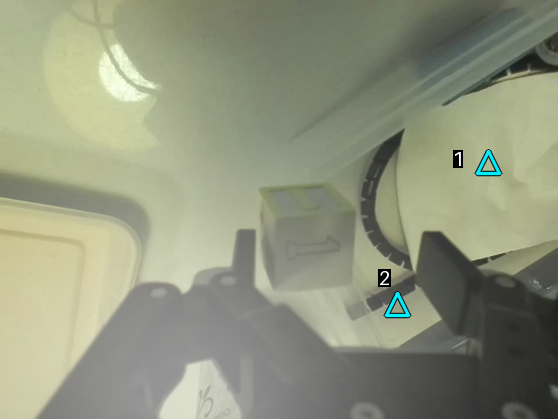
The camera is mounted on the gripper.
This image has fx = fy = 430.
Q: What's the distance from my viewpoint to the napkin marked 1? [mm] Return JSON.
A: {"result_mm": 294}
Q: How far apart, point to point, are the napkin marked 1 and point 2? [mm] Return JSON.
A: {"result_mm": 126}
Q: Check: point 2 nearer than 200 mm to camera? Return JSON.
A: {"result": false}
